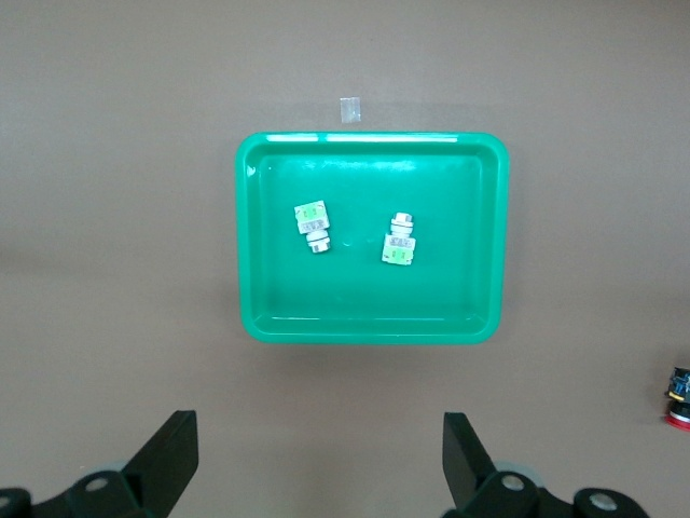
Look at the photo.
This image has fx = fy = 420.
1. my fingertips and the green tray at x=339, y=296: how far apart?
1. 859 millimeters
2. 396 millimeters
2
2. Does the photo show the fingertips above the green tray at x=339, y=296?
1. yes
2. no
2
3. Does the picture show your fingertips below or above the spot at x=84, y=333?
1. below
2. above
1
